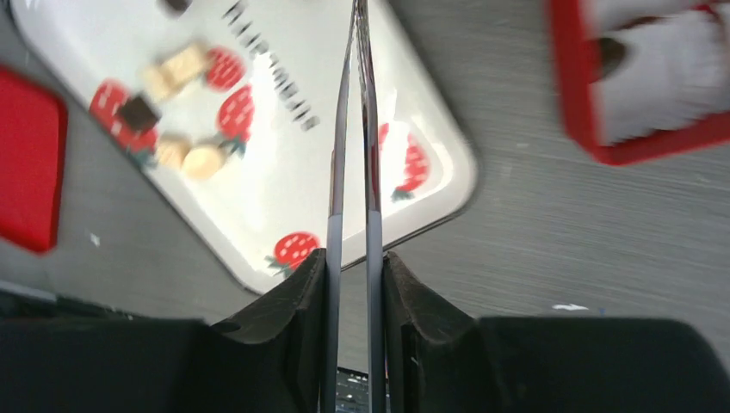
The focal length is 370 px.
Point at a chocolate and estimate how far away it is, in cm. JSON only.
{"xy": [135, 112], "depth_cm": 31.5}
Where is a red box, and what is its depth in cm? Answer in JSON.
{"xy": [573, 47], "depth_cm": 22.0}
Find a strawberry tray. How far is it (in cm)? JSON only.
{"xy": [256, 103], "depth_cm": 30.7}
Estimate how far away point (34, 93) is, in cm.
33.9
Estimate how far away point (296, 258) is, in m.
0.369
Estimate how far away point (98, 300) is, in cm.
45.6
